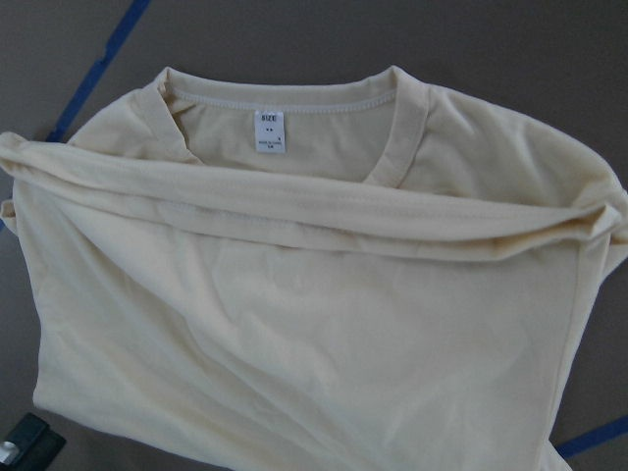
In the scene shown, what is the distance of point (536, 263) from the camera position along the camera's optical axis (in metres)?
0.262

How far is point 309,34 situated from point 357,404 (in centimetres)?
23.6

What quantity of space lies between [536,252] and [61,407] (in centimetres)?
39.5

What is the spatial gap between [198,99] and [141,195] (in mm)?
87

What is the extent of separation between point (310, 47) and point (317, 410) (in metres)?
0.238

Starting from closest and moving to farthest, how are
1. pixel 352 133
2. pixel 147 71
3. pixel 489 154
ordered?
1. pixel 489 154
2. pixel 352 133
3. pixel 147 71

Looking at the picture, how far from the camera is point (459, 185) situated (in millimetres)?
267

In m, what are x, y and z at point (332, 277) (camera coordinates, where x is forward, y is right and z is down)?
(0.311, 0.012, 0.030)

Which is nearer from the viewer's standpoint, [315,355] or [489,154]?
[489,154]

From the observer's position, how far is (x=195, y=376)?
350 millimetres

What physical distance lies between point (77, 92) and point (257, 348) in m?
0.229

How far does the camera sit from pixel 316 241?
30.3 centimetres

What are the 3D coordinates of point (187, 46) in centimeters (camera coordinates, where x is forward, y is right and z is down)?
(29.7, -8.3, -12.3)

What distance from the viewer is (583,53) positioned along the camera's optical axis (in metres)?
0.230

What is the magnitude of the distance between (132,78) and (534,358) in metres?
0.318

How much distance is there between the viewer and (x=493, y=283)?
275 millimetres

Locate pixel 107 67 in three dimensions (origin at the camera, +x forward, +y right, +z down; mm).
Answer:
(320, -147, -118)

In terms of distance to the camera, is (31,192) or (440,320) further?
(31,192)

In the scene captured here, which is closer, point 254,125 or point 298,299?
point 254,125

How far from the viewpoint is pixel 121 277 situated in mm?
360

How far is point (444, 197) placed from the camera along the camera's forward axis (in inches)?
10.40

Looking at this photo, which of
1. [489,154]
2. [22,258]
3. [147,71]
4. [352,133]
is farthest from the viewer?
[22,258]

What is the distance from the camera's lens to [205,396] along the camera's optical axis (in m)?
0.352
